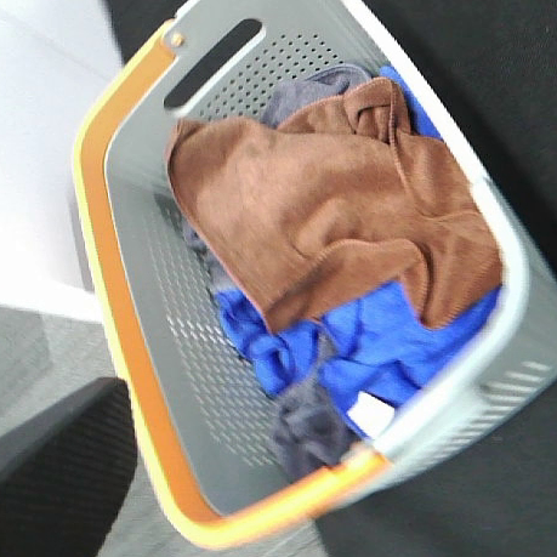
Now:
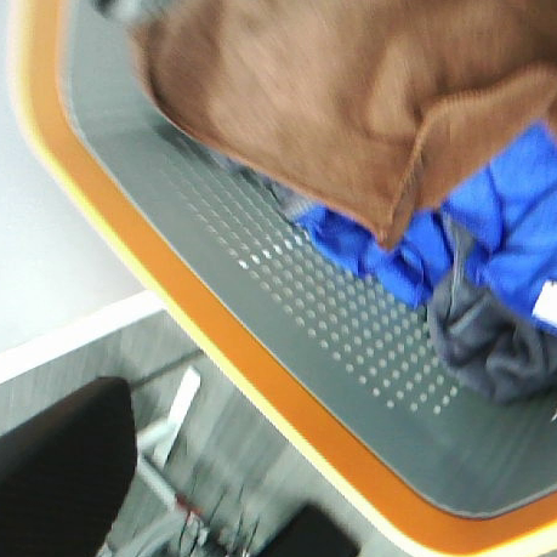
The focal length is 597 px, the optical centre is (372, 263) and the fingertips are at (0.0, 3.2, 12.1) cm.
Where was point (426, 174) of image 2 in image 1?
[319, 286]
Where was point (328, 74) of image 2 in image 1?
[285, 197]
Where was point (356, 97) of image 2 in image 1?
[296, 218]
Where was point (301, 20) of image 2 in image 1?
[284, 159]
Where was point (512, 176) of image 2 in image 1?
[373, 312]
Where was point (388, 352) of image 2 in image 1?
[233, 410]
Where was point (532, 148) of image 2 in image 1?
[390, 297]
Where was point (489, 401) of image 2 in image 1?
[288, 478]
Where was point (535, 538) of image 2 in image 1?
[260, 515]
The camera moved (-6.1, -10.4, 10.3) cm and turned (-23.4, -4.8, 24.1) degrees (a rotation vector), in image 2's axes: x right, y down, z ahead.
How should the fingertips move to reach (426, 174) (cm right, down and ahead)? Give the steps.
Same point in image 1: (319, 286)
Lens distortion: small
Corrected for the turn = (319, 286) rotated by (23.4, 4.8, -24.1) degrees = (328, 50)
Parallax in y = 50 - 174 = -124 px
Pixels from centre = 50 - 263 = -213 px
Depth = (focal length * move down - pixels from centre * move ahead) / parallax = (597 * (-10.4) - (-213) * 10.3) / (-124) = (-6208.8 - (-2193.9)) / (-124) = -4014.9 / (-124) = 32.4 cm
Right of the camera = (x - centre x) * depth / focal length = (426 - 372) * 32.4 / 597 = 2.9 cm
Down from the camera = (y - centre y) * depth / focal length = (174 - 263) * 32.4 / 597 = -4.8 cm
From the fingertips = (right, down, depth) - fingertips = (2.9, -4.8, 32.4) - (0.0, 3.2, 12.1) = (2.9, -8.0, 20.3) cm
Between the fingers? no
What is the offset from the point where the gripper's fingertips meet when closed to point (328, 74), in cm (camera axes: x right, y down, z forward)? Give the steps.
Same point in image 1: (285, 197)
Lens distortion: small
Corrected for the turn = (285, 197) rotated by (23.4, 4.8, -24.1) degrees = (251, -29)
Parallax in y = -29 - 74 = -103 px
Pixels from centre = -29 - 263 = -292 px
Depth = (focal length * move down - pixels from centre * move ahead) / parallax = (597 * (-10.4) - (-292) * 10.3) / (-103) = (-6208.8 - (-3007.6)) / (-103) = -3201.2 / (-103) = 31.1 cm
Right of the camera = (x - centre x) * depth / focal length = (328 - 372) * 31.1 / 597 = -2.3 cm
Down from the camera = (y - centre y) * depth / focal length = (74 - 263) * 31.1 / 597 = -9.8 cm
From the fingertips = (right, down, depth) - fingertips = (-2.3, -9.8, 31.1) - (0.0, 3.2, 12.1) = (-2.3, -13.0, 19.0) cm
Between the fingers? no
